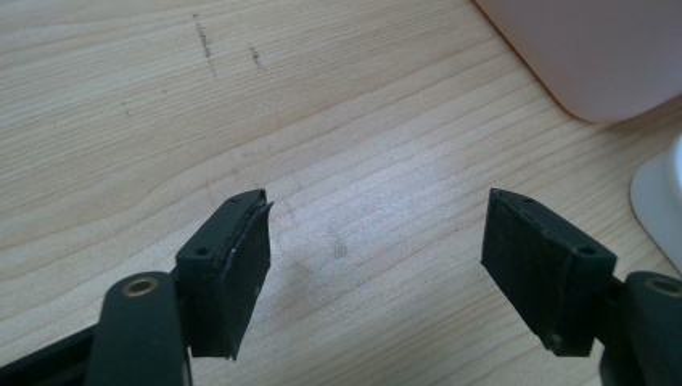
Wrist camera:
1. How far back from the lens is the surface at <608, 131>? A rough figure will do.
Roughly 16 cm.
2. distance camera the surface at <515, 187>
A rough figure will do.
Roughly 15 cm.
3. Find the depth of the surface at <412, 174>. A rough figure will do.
Roughly 15 cm.
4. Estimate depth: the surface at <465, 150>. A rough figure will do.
Roughly 15 cm.
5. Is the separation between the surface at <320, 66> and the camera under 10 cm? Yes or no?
No.
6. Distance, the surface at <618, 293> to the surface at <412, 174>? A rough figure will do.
Roughly 9 cm.
